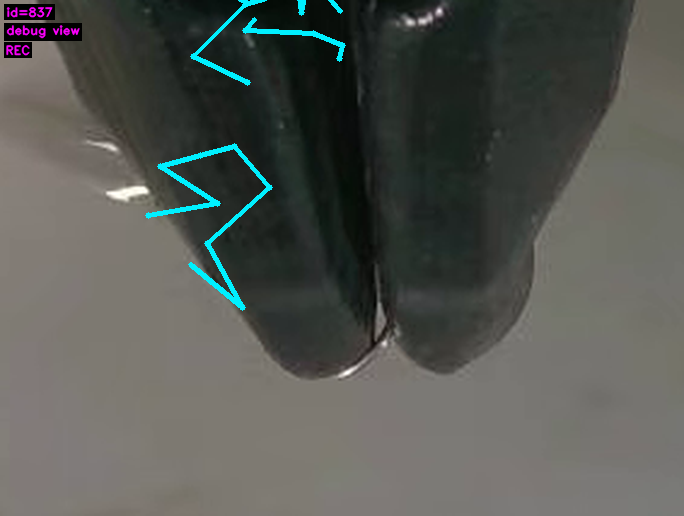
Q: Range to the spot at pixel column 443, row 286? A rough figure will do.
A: around 3in
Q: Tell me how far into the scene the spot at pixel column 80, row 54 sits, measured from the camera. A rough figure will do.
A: around 3in
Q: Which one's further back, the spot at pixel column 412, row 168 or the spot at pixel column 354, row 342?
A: the spot at pixel column 354, row 342
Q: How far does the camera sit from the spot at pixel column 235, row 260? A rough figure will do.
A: around 3in
